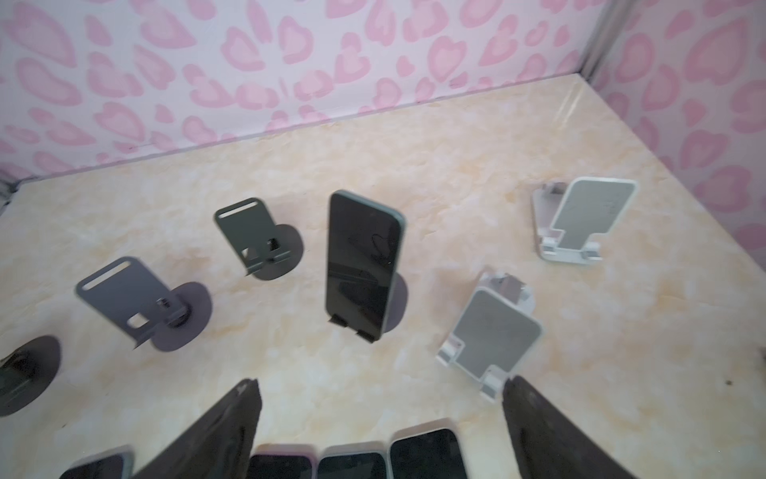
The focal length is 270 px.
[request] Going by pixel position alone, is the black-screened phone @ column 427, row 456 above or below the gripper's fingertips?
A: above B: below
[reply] B
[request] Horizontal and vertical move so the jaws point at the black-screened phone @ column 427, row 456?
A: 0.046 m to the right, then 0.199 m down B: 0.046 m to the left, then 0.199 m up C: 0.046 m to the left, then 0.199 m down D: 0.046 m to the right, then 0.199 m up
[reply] A
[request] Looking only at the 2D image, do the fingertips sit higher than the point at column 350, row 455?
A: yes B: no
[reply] A
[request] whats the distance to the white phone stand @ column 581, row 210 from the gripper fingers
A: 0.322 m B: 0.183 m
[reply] A
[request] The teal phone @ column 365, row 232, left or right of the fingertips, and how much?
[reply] 0.010 m to the left.
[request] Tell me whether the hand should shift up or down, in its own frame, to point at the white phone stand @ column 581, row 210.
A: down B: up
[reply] A
